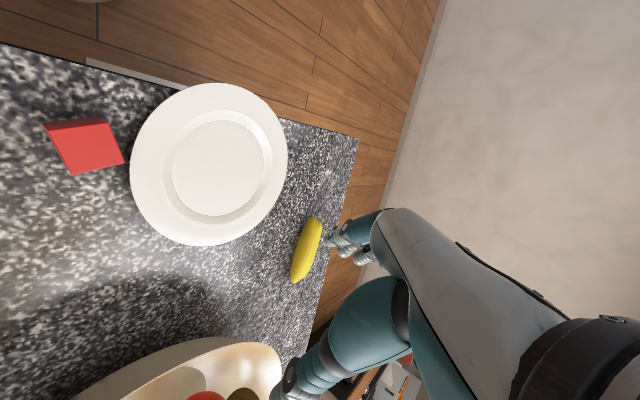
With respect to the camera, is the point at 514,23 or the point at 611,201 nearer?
the point at 611,201

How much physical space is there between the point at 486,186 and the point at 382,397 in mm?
2746

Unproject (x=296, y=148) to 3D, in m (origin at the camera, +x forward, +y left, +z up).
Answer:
(0.593, 0.058, 0.126)

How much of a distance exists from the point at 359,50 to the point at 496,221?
2489 millimetres

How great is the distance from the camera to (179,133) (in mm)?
368

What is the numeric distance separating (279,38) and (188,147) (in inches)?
56.42

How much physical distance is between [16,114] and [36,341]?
0.977ft

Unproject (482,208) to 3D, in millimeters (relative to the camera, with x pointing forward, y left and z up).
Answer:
(2973, -1999, -105)

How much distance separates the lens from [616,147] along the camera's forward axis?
7.527 feet

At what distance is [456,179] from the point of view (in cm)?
311.9

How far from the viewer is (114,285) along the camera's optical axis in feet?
1.242

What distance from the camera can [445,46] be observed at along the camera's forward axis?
10.121 ft

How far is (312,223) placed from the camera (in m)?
0.690

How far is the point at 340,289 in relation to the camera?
11.868 ft

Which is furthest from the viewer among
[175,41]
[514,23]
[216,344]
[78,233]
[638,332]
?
[514,23]

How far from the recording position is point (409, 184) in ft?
11.429

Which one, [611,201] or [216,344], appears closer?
[216,344]

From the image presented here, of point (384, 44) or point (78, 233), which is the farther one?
point (384, 44)

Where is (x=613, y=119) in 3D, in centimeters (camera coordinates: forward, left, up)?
(229.3, -278.5, 76.4)

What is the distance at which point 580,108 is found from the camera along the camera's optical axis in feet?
7.927

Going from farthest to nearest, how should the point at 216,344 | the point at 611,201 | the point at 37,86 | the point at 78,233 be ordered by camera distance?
the point at 611,201 > the point at 216,344 > the point at 78,233 > the point at 37,86

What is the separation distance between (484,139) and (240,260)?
10.850ft

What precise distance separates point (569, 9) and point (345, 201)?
9.660 feet
